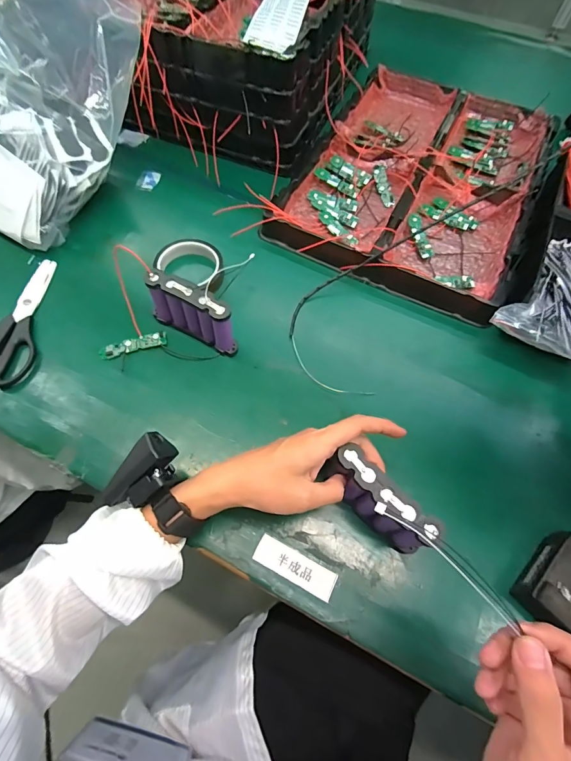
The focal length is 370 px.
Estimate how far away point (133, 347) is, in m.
0.453
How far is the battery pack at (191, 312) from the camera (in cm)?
43.7
